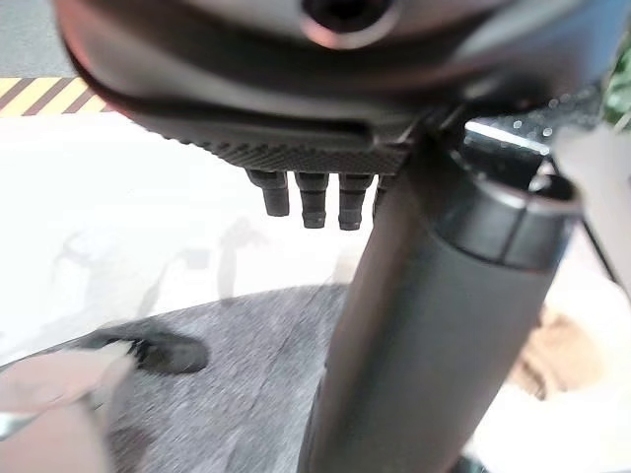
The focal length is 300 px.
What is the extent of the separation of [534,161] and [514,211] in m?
0.01

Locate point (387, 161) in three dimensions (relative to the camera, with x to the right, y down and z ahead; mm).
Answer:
(14, -20, 70)

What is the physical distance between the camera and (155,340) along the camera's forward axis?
0.54 m

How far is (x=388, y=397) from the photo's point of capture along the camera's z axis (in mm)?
61

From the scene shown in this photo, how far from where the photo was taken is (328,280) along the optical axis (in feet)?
2.37

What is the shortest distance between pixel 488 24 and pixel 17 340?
2.302 feet

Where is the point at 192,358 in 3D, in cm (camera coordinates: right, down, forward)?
(-24.9, 20.4, 55.2)

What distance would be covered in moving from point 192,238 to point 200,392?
0.30 meters

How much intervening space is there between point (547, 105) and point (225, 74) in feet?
0.18

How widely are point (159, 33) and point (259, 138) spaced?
0.076 feet

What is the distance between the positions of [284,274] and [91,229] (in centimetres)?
37.1

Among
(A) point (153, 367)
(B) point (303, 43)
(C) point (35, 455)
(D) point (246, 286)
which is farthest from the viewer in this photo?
(D) point (246, 286)

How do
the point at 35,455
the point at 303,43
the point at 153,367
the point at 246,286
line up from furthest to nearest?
the point at 246,286, the point at 153,367, the point at 35,455, the point at 303,43

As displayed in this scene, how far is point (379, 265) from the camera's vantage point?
0.06 meters

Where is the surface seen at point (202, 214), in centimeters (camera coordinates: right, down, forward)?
(-26.6, -7.1, 63.5)

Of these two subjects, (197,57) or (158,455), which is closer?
(197,57)

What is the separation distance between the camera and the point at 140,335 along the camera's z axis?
53.8 cm

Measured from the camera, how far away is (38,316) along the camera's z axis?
0.49 metres

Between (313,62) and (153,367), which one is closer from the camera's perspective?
(313,62)

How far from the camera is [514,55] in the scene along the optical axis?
0.04 meters

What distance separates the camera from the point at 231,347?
604mm

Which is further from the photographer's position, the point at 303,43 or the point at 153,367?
the point at 153,367

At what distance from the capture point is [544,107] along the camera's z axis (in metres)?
0.05
